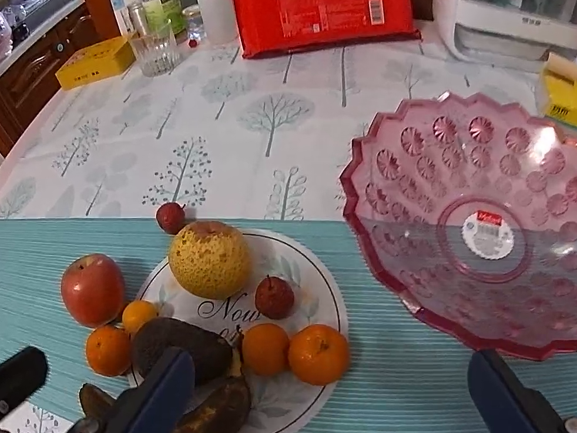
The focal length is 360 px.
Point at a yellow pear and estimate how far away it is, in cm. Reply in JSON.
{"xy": [208, 260], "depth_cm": 26.2}
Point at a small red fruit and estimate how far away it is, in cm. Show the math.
Position in the image: (274, 296)
Endpoints: (254, 294), (295, 301)
Span in pixels = √((295 − 254)² + (301 − 294)²) = 42 px
Real span ≈ 3.3 cm
Distance = focal length × real span ÷ span in pixels = 360 × 3.3 ÷ 42 = 28.3 cm
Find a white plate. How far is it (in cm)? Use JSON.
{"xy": [312, 292], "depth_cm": 30.4}
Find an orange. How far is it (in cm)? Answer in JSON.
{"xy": [108, 349], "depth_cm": 24.7}
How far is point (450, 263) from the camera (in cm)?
30.8
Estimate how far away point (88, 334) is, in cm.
28.8
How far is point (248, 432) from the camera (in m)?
0.245
